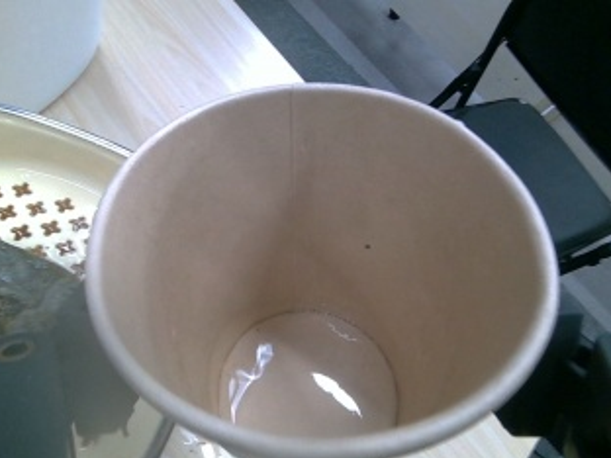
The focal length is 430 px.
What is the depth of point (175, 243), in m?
0.093
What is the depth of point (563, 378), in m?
0.070
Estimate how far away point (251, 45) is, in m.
0.442
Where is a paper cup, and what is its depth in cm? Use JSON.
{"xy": [324, 284], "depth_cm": 14.5}
